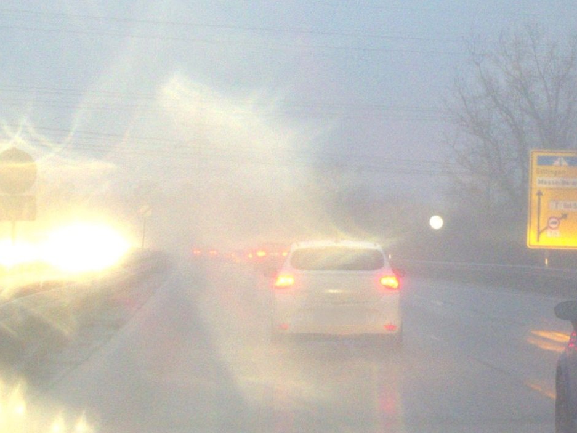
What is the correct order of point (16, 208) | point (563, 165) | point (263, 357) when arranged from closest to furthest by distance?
point (263, 357)
point (16, 208)
point (563, 165)

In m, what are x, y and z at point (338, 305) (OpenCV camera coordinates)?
(0.63, 1.10, 26.06)

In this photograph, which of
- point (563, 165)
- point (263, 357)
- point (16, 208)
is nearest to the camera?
point (263, 357)

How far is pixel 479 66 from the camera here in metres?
71.0

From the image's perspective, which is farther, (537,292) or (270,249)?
(537,292)

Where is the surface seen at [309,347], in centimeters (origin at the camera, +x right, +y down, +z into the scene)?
(26, 161, 2610)

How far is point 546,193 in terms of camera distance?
70777 millimetres

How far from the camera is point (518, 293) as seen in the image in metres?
71.0

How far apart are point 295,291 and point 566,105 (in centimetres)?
4583

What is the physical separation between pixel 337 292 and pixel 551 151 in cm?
4557

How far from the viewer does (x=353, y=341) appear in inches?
1027

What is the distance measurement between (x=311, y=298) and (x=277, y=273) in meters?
0.52

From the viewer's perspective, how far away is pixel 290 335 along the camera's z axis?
1030 inches

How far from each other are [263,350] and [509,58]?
46.2m

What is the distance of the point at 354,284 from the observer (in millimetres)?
26115

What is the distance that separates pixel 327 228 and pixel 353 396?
2099 mm

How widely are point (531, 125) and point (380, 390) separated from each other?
45.5m

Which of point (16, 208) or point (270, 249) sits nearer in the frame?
point (270, 249)

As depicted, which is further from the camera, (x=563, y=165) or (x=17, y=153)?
(x=563, y=165)

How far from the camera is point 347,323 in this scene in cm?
2602

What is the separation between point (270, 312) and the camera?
1022 inches

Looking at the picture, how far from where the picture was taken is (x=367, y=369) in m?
26.1

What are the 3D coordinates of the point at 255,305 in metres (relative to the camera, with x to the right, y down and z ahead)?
(-0.41, 1.09, 26.13)
